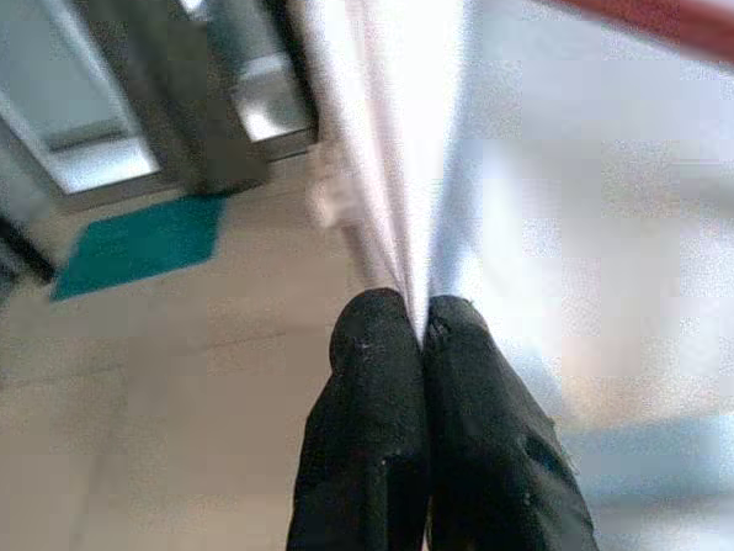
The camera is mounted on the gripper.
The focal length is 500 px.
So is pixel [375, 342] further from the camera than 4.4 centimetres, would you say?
Yes
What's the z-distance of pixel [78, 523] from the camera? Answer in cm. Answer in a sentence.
The distance between the lens and pixel [78, 523] is 90.6 centimetres.
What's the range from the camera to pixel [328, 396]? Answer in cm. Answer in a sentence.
Pixel [328, 396] appears at a camera distance of 7.0 centimetres.
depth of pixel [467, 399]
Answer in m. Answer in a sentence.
Relative to the camera, pixel [467, 399] sits at a depth of 0.065 metres.
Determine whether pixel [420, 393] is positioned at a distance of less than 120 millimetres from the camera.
Yes
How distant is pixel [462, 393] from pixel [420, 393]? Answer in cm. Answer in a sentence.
The distance of pixel [420, 393] from pixel [462, 393] is about 0.5 centimetres.
